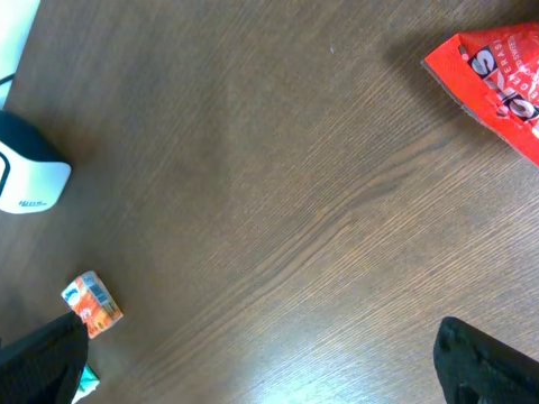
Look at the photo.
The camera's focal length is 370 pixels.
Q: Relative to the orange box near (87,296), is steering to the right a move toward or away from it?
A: away from
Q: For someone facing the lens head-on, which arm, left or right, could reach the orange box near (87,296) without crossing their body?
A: right
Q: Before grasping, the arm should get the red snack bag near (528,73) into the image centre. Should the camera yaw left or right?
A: right
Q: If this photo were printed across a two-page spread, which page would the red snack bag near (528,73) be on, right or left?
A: right
